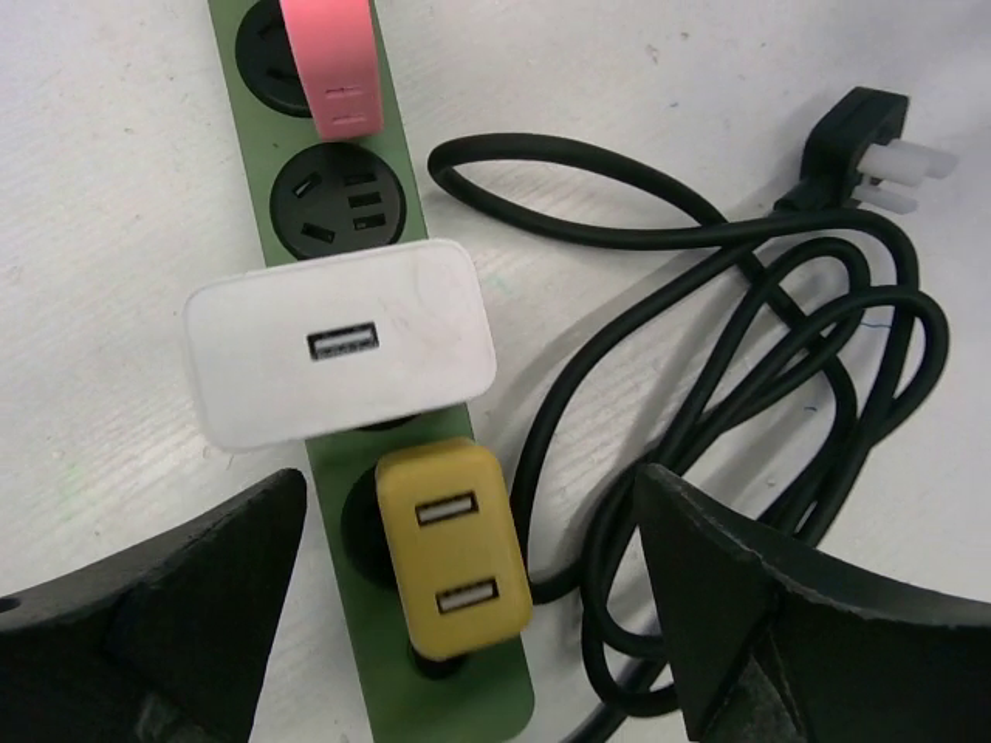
<question>With the photo rotated by two full turns, is the white charger to the right or left of the green power strip?</question>
<answer>left</answer>
<question>If the arm drove the camera straight at either of the green power strip or the white charger at the same speed, which would leave less time to stop before impact?</question>
<answer>the white charger</answer>
<question>Would the green power strip take up more of the picture if it were relocated to the white charger's position?</question>
<answer>yes</answer>
<question>Seen by the camera, which item is not farther left, the green power strip or the white charger?</question>
<answer>the green power strip</answer>
